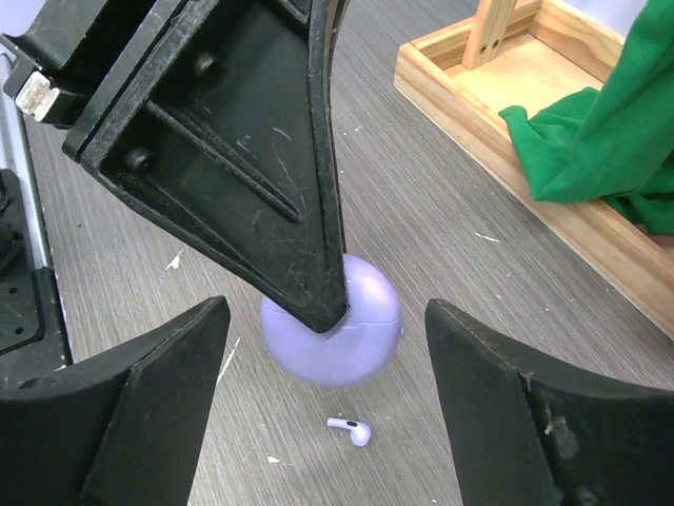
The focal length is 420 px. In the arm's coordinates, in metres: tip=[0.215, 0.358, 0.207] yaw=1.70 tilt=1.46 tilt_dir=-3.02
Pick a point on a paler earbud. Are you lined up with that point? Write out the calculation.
Paler earbud: at (359, 429)
Spot straight below the gripper: (325, 307)
Error right in the picture ≈ 0.028 m
Error up in the picture ≈ -0.009 m
Picture right, in the arm's axes = (cos(yaw), sin(yaw)) = (cos(1.70), sin(1.70)) = (-0.129, 0.992)
Picture up, in the arm's axes = (-sin(yaw), cos(yaw)) = (-0.992, -0.129)
Move = error right × picture right + error up × picture up = 0.028 × (-0.129, 0.992) + (-0.009) × (-0.992, -0.129) = (0.005, 0.029) m
New position = tip + move = (0.215, 0.358) + (0.005, 0.029) = (0.220, 0.387) m
Length of the move = √(0.005² + 0.029²) = 0.029 m
Lined up (within 0.02 m)? 0.029 ≥ 0.02, so no
